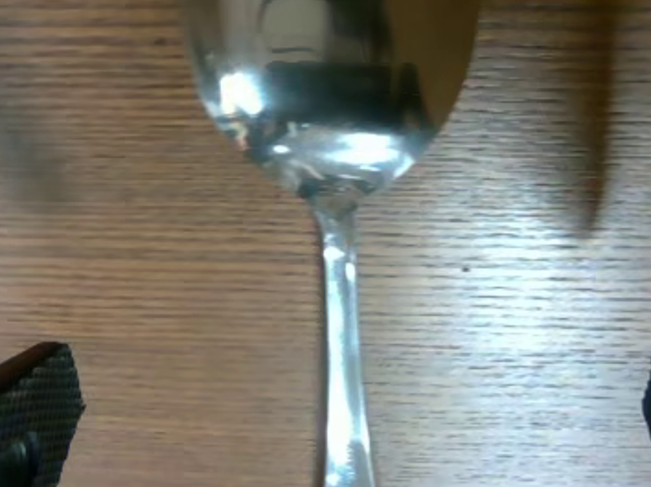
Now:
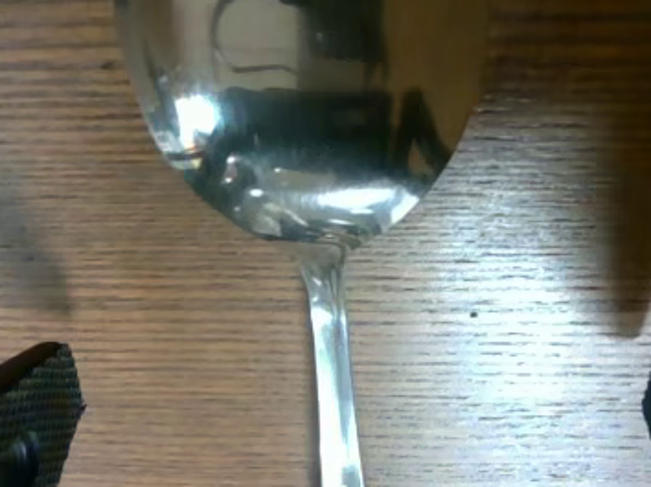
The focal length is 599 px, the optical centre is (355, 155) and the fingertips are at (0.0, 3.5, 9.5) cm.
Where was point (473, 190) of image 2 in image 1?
[466, 156]
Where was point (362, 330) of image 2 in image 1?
[366, 282]
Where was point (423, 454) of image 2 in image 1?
[419, 401]
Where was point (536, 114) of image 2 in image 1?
[520, 91]
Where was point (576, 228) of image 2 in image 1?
[555, 192]
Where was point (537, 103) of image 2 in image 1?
[521, 81]
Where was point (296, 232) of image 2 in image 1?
[313, 186]
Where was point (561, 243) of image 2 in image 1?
[542, 205]
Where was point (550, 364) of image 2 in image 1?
[533, 317]
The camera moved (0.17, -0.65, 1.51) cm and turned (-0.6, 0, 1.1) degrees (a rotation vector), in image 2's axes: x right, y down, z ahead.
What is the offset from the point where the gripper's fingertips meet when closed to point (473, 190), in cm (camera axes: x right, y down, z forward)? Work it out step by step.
In image 1: (466, 156)
Lens distortion: small
With the camera's turn undone = (466, 156) rotated by (0.6, 0, -1.1) degrees = (466, 148)
Shift in y = 148 - 190 = -42 px
Pixels from centre = 148 - 155 = -7 px
Depth = (focal length * move down - pixels from centre * move ahead) / shift = (599 * (-0.65) - (-7) * 1.51) / (-42) = (-389.35 - (-10.57)) / (-42) = -378.78 / (-42) = 9.0 cm
Right of the camera = (x - centre x) * depth / focal length = (473 - 355) * 9.0 / 599 = 1.8 cm
Down from the camera = (y - centre y) * depth / focal length = (190 - 155) * 9.0 / 599 = 0.5 cm
Offset = (right, down, depth) - fingertips = (1.8, 0.5, 9.0) - (0.0, 3.5, 9.5) = (1.8, -3.0, -0.5) cm
Between the fingers? no
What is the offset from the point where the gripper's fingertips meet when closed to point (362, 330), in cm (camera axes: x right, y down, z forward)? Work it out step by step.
In image 1: (366, 282)
Lens distortion: small
With the camera's turn undone = (366, 282) rotated by (0.6, 0, -1.1) degrees = (368, 275)
Shift in y = 275 - 330 = -55 px
Pixels from centre = 275 - 155 = 120 px
Depth = (focal length * move down - pixels from centre * move ahead) / shift = (599 * (-0.65) - 120 * 1.51) / (-55) = (-389.35 - 181.2) / (-55) = -570.55 / (-55) = 10.4 cm
Right of the camera = (x - centre x) * depth / focal length = (362 - 355) * 10.4 / 599 = 0.1 cm
Down from the camera = (y - centre y) * depth / focal length = (330 - 155) * 10.4 / 599 = 3.0 cm
Offset = (right, down, depth) - fingertips = (0.1, 3.0, 10.4) - (0.0, 3.5, 9.5) = (0.1, -0.5, 0.9) cm
Between the fingers? maybe
